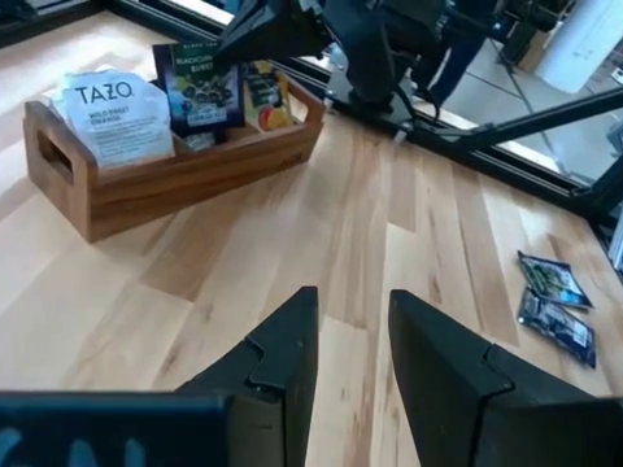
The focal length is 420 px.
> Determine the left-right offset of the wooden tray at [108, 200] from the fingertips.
left 0.150 metres
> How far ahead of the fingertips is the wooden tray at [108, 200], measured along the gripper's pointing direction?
roughly 0.165 metres
